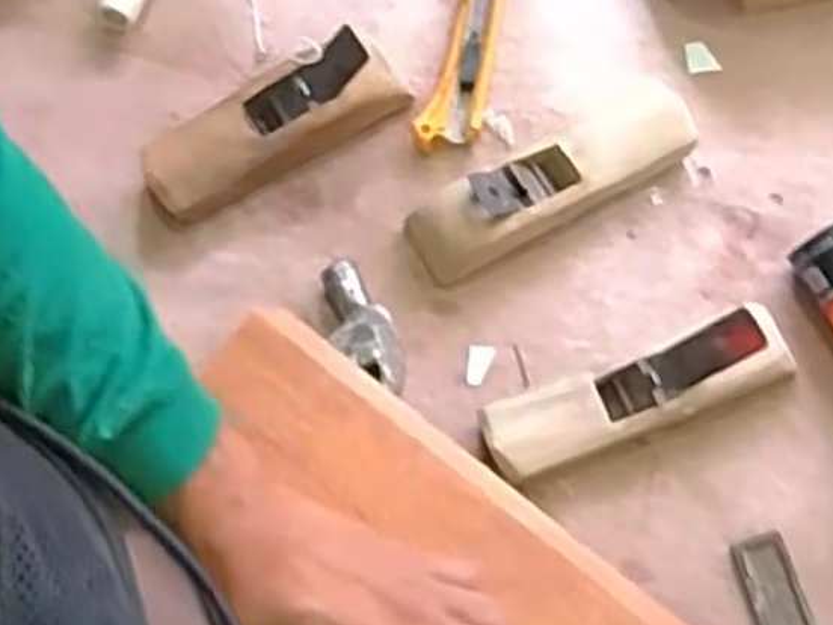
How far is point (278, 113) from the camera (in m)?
0.651
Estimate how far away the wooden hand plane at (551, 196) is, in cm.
65.8
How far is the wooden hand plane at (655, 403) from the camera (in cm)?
59.5
